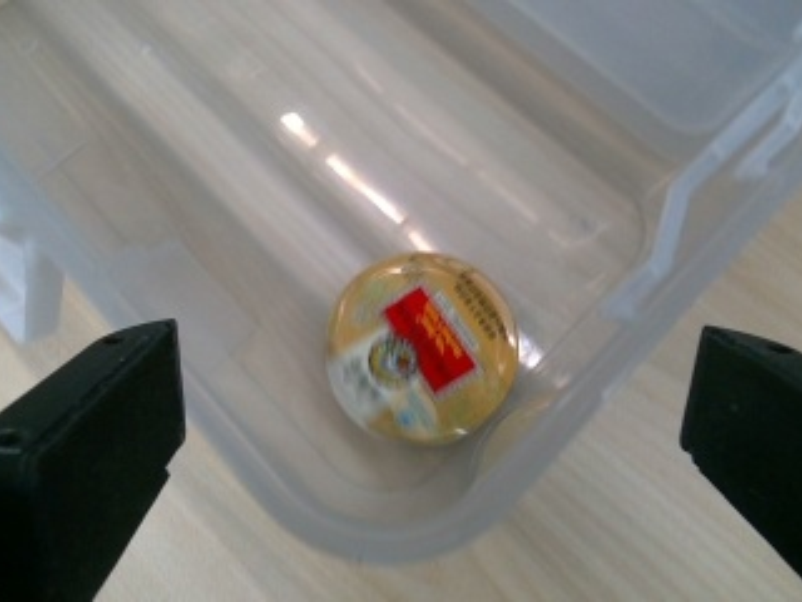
gripper aperture needed for the round gold candy tin near (419,332), in inches? Reply in plain English.
The physical width of the round gold candy tin near (419,332) comes out to 3 inches.
how far away is the round gold candy tin near (419,332) from the camera in this shot
Report lengths in inches. Reply in plain English.
From the viewpoint of this photo, the round gold candy tin near (419,332) is 8 inches away.
